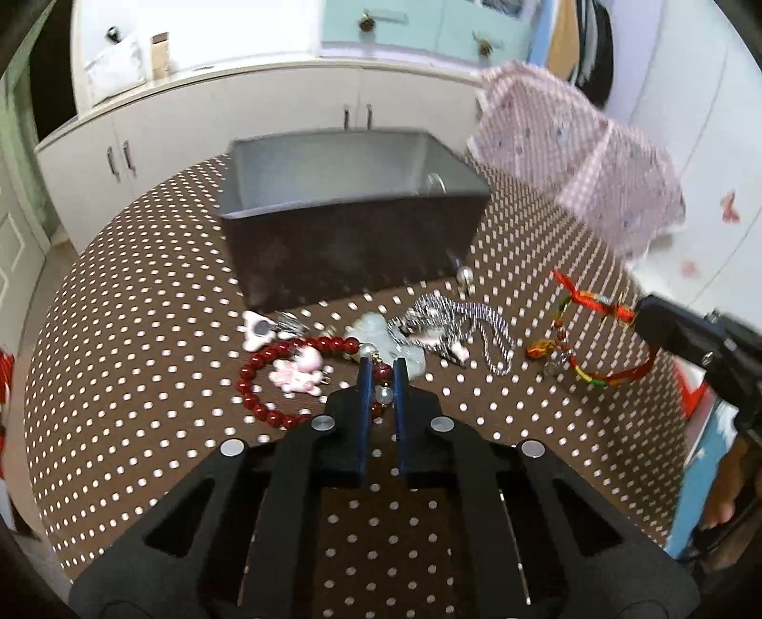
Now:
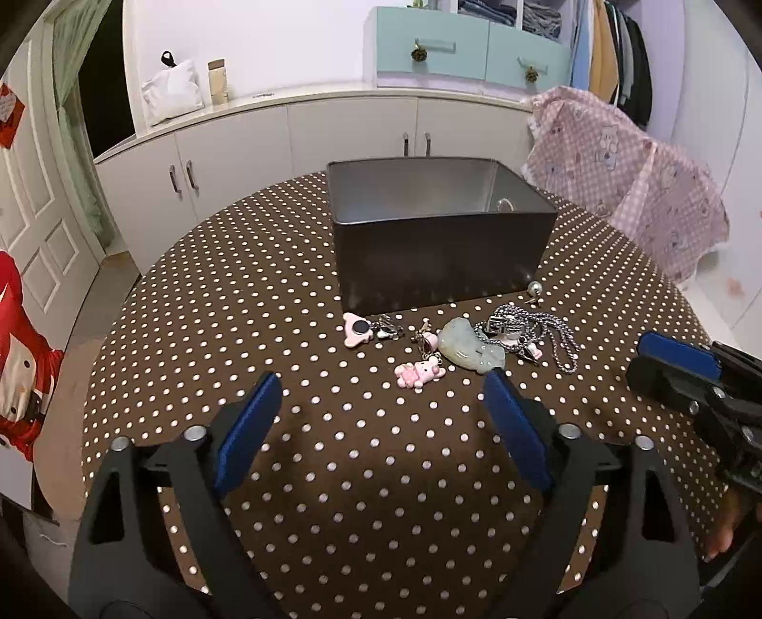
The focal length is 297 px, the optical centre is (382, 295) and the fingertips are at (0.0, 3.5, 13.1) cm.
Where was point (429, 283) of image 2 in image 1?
[341, 274]
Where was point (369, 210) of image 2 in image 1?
[277, 194]
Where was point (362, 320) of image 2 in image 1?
[264, 320]
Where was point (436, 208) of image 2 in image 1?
[355, 189]
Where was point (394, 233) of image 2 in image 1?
[296, 222]
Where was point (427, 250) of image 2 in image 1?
[337, 239]
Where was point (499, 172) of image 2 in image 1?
[431, 148]
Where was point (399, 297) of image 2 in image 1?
[306, 291]
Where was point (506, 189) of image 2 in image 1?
[438, 166]
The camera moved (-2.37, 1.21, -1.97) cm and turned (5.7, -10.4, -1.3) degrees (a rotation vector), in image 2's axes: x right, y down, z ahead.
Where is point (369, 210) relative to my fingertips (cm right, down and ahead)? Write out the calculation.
In image 1: (277, 194)
Lens distortion: too large to triangulate
Estimated depth ≈ 23.5 cm
Right of the camera ≈ -1.1 cm
Down from the camera ≈ -6.9 cm
From the fingertips = (right, down, depth) - fingertips = (-1.1, -6.9, 23.5) - (0.0, 3.5, 13.1) = (-1.1, -10.4, 10.4) cm
Is that point where the fingertips would close? no
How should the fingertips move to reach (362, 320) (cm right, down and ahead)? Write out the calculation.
In image 1: (264, 320)
Lens distortion: too large to triangulate
Estimated depth ≈ 17.3 cm
Right of the camera = (x - centre x) · depth / focal length = (362 - 382) · 17.3 / 297 = -1.2 cm
Down from the camera = (y - centre y) · depth / focal length = (320 - 295) · 17.3 / 297 = 1.5 cm
From the fingertips = (right, down, depth) - fingertips = (-1.2, 1.5, 17.3) - (0.0, 3.5, 13.1) = (-1.2, -2.0, 4.2) cm
Is that point where the fingertips would close? no
